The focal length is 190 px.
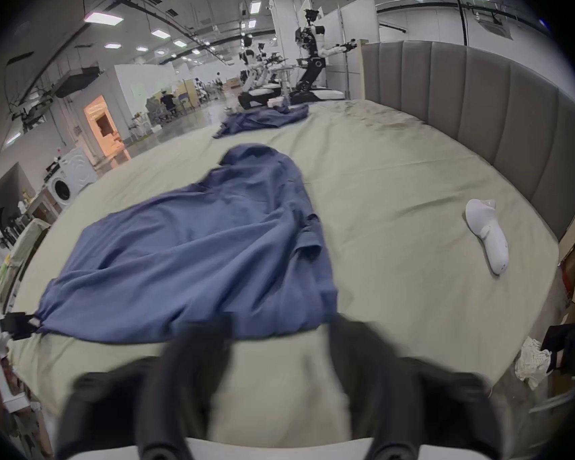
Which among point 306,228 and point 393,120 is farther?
point 393,120

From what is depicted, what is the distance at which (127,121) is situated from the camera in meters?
4.183

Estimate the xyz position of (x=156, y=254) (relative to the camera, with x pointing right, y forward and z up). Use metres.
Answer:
(-0.183, 0.226, -0.033)

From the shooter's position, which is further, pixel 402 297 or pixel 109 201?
pixel 109 201

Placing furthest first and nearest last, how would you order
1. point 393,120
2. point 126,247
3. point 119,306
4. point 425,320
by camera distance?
point 393,120 > point 126,247 > point 119,306 > point 425,320

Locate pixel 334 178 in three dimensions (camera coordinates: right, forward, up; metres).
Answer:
(0.083, 0.324, 0.090)

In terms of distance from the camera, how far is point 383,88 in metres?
0.696

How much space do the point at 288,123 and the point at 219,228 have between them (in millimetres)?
510

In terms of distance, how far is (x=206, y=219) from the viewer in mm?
273

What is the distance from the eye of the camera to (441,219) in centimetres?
23.0

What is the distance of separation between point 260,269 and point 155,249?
0.186m

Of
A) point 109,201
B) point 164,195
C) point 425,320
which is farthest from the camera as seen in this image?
point 109,201

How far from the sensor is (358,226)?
0.241 meters

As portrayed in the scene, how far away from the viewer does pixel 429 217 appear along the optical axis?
23.6 cm

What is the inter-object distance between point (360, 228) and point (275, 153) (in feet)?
0.769

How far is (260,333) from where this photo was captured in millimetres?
157

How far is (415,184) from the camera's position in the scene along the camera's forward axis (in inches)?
11.46

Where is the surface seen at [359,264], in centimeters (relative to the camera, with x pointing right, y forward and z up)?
(8.1, 20.2, -3.8)

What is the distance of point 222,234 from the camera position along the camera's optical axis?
232mm

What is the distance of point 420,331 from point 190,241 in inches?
11.67

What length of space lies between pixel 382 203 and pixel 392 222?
4.0cm

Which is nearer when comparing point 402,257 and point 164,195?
point 402,257

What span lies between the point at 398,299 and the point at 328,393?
0.368 ft
